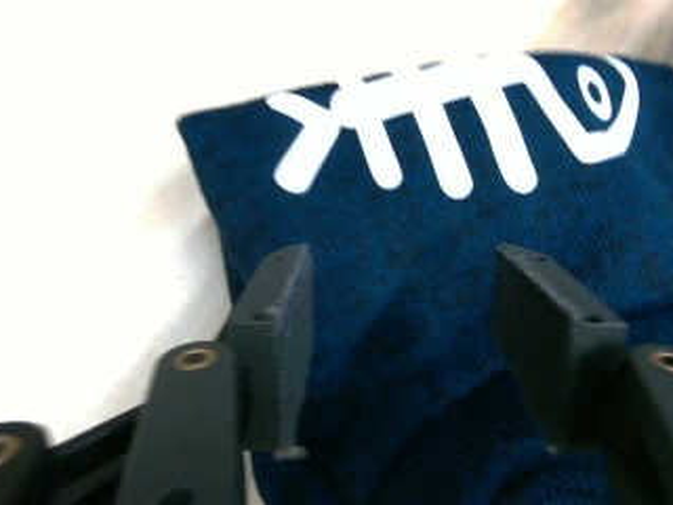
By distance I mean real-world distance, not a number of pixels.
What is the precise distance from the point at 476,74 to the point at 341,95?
4.7 cm

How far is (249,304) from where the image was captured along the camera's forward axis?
0.079 meters

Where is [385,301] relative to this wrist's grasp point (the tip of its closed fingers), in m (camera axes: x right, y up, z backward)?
(-0.003, -0.006, -0.014)

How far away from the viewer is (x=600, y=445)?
0.071 meters

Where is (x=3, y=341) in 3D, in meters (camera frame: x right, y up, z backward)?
(-0.103, -0.028, -0.146)

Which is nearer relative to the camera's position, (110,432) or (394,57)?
(110,432)

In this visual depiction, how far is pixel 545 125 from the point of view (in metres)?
0.153

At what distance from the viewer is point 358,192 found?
0.454 feet

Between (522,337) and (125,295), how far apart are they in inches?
5.02

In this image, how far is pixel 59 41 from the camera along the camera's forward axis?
191mm

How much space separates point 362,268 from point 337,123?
47mm

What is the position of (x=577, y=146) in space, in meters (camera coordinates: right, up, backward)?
(0.084, 0.037, -0.153)

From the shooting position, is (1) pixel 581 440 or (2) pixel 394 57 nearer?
(1) pixel 581 440

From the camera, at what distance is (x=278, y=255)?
0.100 meters

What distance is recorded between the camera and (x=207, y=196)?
0.458 ft

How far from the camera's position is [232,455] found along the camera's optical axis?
2.01 inches

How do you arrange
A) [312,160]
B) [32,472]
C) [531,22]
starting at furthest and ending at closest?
[531,22] → [312,160] → [32,472]

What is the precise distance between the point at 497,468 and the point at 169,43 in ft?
0.656

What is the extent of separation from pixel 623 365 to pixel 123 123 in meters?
0.182

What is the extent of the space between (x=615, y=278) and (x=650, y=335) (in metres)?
0.019

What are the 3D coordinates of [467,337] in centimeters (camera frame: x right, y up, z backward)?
(3.5, -2.3, -11.9)

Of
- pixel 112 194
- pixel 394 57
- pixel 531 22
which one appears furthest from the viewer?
pixel 531 22

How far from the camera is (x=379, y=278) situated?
12.9cm

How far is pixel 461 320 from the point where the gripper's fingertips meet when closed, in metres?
0.023

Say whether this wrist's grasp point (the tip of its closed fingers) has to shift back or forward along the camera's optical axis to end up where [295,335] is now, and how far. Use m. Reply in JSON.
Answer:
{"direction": "back", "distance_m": 0.027}

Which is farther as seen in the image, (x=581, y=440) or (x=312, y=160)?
(x=312, y=160)

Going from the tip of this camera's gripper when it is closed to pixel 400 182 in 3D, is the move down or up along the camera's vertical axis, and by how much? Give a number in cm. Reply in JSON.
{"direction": "up", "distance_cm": 3.0}
